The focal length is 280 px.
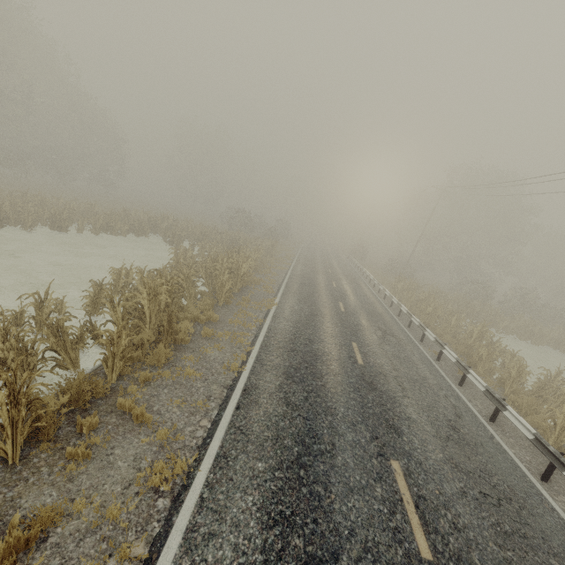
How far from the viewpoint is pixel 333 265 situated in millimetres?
32312

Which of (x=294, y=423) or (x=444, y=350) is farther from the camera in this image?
(x=444, y=350)

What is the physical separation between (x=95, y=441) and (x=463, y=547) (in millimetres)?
6308

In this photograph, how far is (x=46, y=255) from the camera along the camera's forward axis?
50.1ft

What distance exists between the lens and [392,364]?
10555 mm

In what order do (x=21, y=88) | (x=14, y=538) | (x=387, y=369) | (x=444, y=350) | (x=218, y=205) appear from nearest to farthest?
(x=14, y=538)
(x=387, y=369)
(x=444, y=350)
(x=21, y=88)
(x=218, y=205)

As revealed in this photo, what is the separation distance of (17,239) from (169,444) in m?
18.1

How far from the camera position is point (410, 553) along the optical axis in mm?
4223

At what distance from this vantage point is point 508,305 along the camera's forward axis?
2847cm

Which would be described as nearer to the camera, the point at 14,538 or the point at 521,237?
the point at 14,538

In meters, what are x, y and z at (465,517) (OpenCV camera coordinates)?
(3.28, 4.21, 5.05)

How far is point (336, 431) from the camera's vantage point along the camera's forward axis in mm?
6348

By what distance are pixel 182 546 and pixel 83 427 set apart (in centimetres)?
262

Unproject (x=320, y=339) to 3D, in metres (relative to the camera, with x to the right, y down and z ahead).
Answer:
(1.47, 2.23, 11.06)

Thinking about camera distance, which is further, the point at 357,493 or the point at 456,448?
the point at 456,448

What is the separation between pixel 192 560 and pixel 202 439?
2.05 m

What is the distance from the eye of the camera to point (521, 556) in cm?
464

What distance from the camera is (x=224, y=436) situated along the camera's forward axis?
18.2 feet

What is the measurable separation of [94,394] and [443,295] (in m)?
28.8

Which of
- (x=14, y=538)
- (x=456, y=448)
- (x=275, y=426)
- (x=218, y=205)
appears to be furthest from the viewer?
(x=218, y=205)

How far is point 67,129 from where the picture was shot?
3325 centimetres
